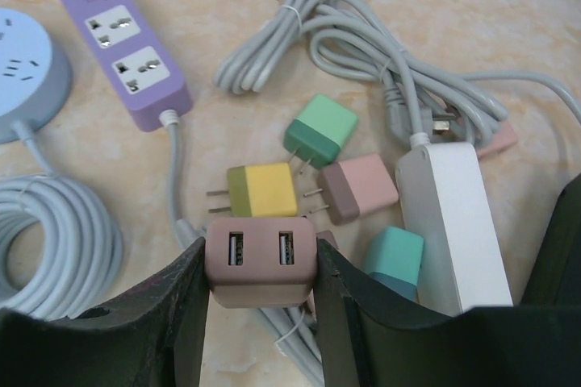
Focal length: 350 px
If a person described the purple power strip as being to the left of the round blue socket here, did they make an error?
Yes
A crop window starts centred on the image; to move it farther from the round blue socket, should it slide right or left?
Right
Which side should I shove the purple power strip from, left or right, so it slides out of the frame across the closer side edge?
Right
